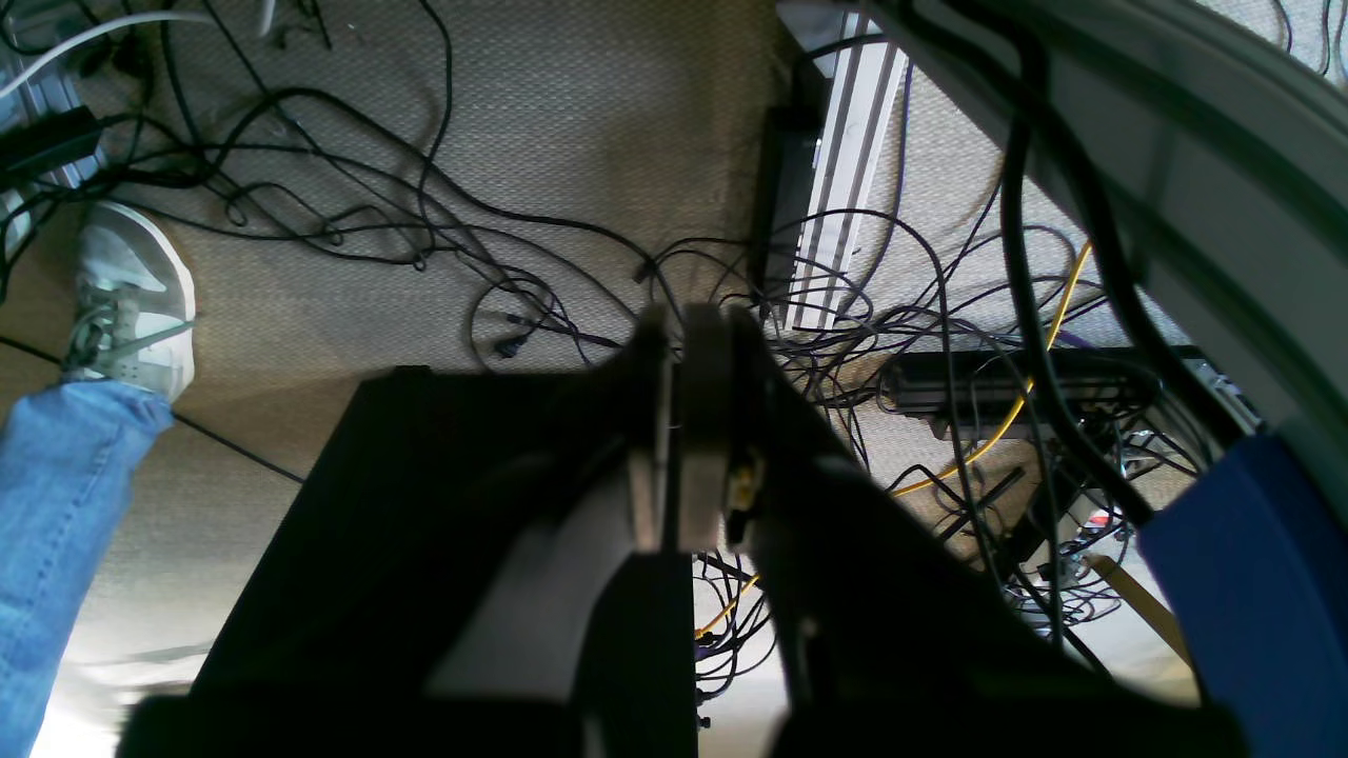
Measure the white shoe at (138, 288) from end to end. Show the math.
Real size ≈ 20.0 cm
Edge pixels: (127, 383), (147, 219)
Size in pixels = √((147 − 127)² + (383 − 219)²) = 165 px
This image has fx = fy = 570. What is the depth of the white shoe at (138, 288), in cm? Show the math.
Depth = focal length × real size ÷ size in pixels = 570 × 20.0 ÷ 165 = 69.1 cm
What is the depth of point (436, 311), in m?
0.734
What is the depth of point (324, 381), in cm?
82.5
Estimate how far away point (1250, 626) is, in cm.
12.4
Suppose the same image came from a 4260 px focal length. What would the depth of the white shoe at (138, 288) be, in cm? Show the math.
Depth = focal length × real size ÷ size in pixels = 4260 × 20.0 ÷ 165 = 516.4 cm
